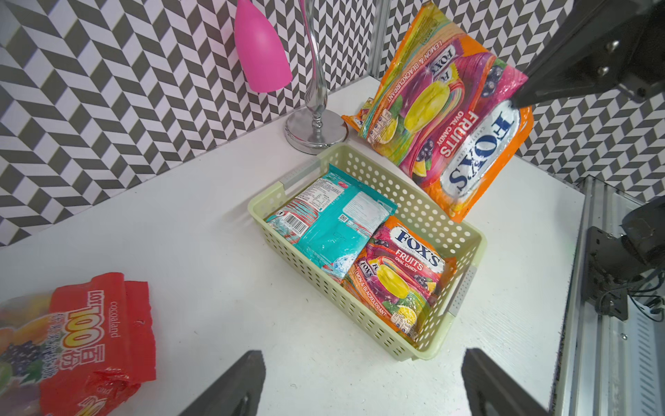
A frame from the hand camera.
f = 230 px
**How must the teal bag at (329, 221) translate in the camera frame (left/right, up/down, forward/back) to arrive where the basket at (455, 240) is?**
8.1 inches right, 1.1 inches down, 1.5 inches forward.

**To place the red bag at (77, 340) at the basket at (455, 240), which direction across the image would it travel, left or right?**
Right.

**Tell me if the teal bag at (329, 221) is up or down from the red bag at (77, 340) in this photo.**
Up.

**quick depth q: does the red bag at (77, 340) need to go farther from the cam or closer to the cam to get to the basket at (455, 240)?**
Farther.

